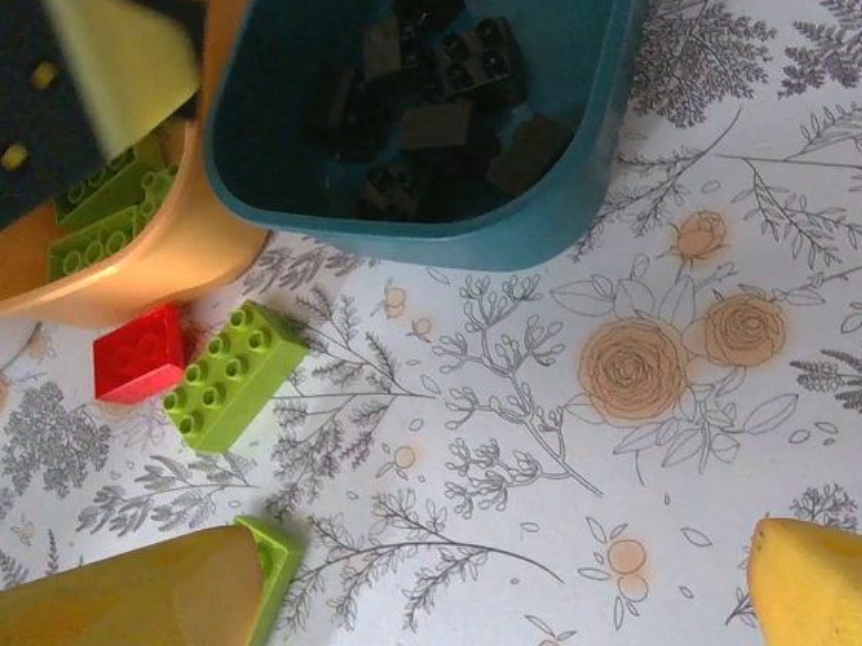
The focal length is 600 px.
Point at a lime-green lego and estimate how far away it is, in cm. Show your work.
Position in the image: (255, 355)
Edges: (183, 437), (283, 317)
Span in pixels = √((283 − 183)² + (437 − 317)²) = 156 px
Physical span ≈ 6.6 cm
Distance from the camera = focal length × physical span ÷ span in pixels = 600 × 6.6 ÷ 156 = 25.4 cm
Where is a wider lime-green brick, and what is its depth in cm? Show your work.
Position in the image: (111, 190)
Edges: (60, 224), (163, 156)
Span in pixels = √((163 − 60)² + (224 − 156)²) = 123 px
Physical span ≈ 6.7 cm
Distance from the camera = focal length × physical span ÷ span in pixels = 600 × 6.7 ÷ 123 = 32.7 cm
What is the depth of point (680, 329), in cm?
21.9
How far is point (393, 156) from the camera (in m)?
0.282
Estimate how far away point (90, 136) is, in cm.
12.2
